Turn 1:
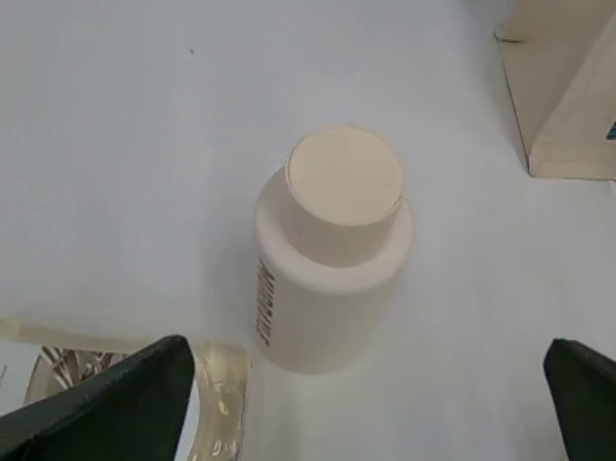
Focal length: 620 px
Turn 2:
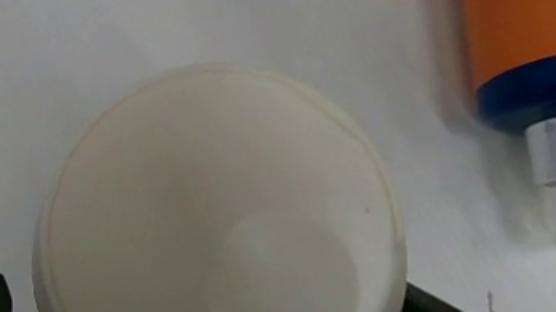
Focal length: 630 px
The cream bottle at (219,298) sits seven centimetres from the gripper's fingertips.
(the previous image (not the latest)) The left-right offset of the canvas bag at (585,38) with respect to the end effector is thirteen centimetres to the right.
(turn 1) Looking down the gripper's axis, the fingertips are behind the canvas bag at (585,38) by twenty-nine centimetres.
